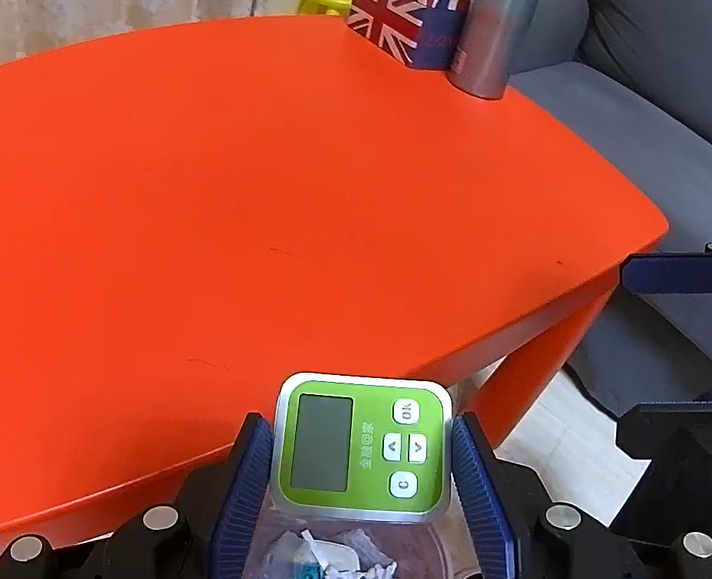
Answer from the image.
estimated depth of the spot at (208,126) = 0.34 m
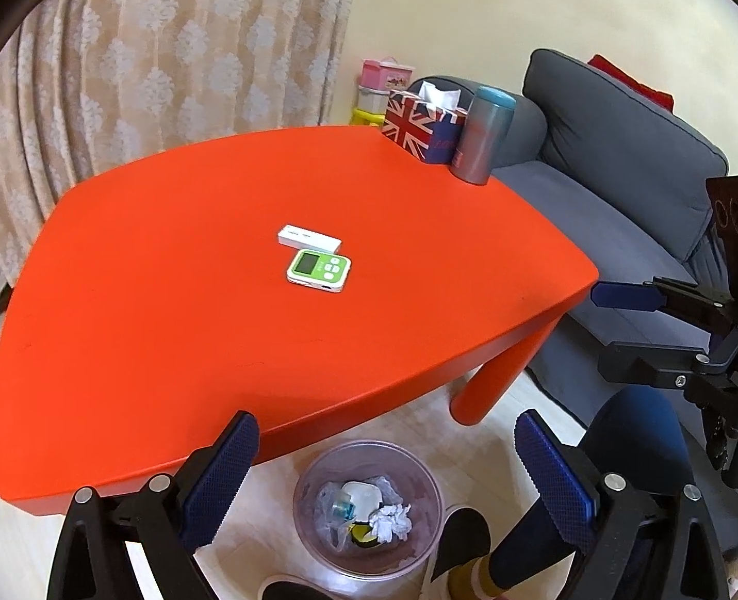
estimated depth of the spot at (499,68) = 1.11 m
